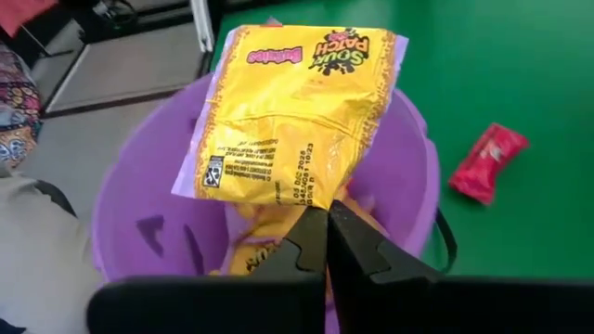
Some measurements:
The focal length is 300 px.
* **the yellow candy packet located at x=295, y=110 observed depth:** 10.7 centimetres
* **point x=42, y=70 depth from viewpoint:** 218.8 centimetres
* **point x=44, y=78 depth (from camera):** 211.2 centimetres
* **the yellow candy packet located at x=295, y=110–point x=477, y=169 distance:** 21.4 centimetres
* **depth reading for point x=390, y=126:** 18.2 centimetres
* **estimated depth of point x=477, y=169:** 25.4 centimetres
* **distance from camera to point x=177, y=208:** 20.3 centimetres
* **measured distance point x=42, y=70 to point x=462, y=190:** 287.6 centimetres
